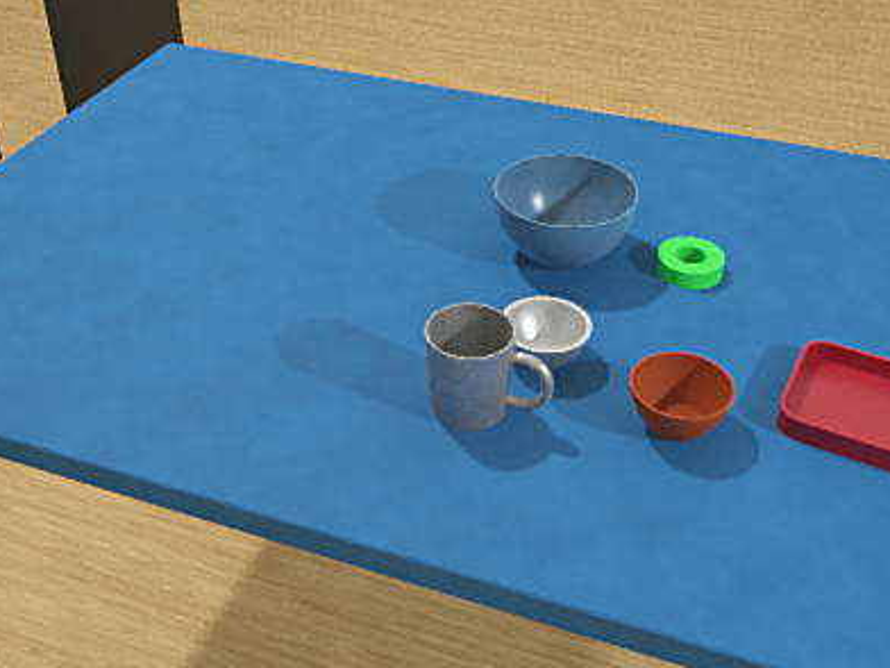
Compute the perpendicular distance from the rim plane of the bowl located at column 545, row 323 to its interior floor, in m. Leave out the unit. 0.032
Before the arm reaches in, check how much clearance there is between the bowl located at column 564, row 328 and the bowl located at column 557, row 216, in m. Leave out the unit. 0.066
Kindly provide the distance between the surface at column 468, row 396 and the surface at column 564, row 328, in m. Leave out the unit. 0.156
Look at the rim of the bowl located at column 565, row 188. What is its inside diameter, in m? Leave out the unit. 0.141
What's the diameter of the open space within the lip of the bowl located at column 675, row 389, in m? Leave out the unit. 0.082
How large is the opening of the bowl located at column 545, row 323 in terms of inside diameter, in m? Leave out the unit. 0.074
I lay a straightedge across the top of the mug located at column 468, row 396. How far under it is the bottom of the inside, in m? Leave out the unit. 0.075
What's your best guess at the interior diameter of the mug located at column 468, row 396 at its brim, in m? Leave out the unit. 0.073
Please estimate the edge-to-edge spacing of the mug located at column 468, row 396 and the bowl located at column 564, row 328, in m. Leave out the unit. 0.020
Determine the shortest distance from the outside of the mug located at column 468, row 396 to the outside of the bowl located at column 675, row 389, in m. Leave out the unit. 0.065
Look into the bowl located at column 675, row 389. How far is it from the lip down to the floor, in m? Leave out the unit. 0.040
